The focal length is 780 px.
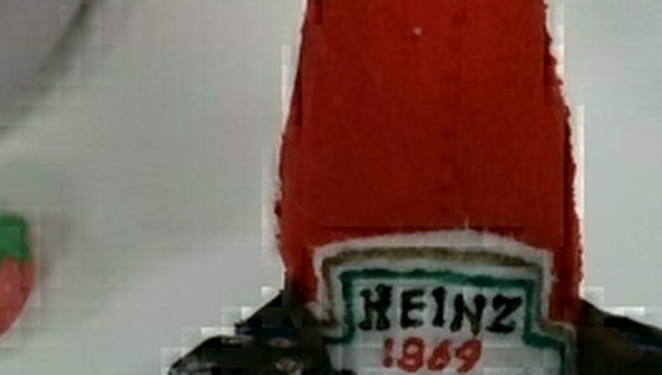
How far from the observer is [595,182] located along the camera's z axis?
302 millimetres

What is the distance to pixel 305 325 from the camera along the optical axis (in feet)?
0.449

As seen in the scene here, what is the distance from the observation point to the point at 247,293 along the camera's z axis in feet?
0.994

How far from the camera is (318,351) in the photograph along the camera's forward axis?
5.03 inches

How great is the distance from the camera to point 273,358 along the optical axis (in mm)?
122

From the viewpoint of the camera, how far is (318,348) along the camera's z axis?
0.426 feet

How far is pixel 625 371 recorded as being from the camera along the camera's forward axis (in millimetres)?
138
